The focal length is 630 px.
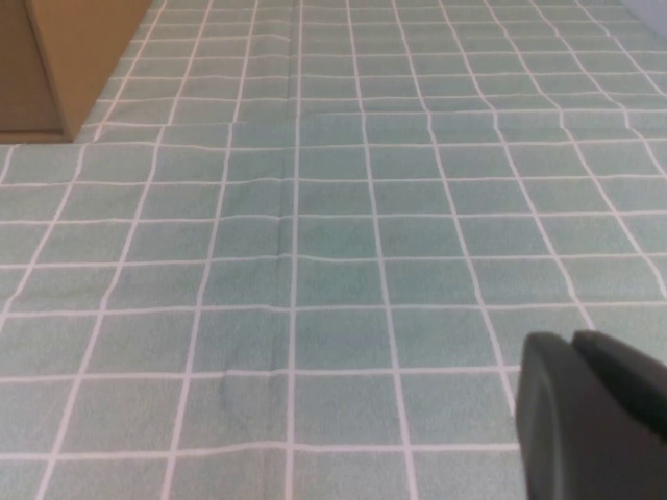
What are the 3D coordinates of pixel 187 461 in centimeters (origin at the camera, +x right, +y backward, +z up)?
(-5.5, -25.4, -8.2)

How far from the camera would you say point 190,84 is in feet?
1.688

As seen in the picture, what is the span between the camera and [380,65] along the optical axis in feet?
1.776

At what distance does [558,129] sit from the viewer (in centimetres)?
45.6

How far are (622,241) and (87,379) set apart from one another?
29.3 cm

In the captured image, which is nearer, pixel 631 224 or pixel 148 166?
pixel 631 224

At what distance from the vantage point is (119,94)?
50.2cm

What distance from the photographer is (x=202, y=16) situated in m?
0.631

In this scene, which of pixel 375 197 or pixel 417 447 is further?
pixel 375 197

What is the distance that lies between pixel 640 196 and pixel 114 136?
353 millimetres

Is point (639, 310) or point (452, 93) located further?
point (452, 93)

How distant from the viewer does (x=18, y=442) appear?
26.2 centimetres

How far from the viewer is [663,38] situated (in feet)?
1.915

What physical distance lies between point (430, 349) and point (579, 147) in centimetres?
22.2

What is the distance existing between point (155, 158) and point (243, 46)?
0.196 m

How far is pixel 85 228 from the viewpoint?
1.217 feet

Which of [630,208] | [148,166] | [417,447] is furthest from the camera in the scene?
[148,166]

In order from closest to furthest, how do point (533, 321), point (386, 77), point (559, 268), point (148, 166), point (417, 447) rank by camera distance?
point (417, 447) < point (533, 321) < point (559, 268) < point (148, 166) < point (386, 77)

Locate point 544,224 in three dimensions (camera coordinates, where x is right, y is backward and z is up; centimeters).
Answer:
(12.9, -37.2, 1.9)

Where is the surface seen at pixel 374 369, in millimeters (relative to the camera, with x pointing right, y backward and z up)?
(23, -289, -52)

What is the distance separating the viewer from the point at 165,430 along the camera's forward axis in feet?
0.870

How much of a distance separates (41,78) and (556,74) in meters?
0.393

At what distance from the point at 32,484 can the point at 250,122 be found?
0.295m
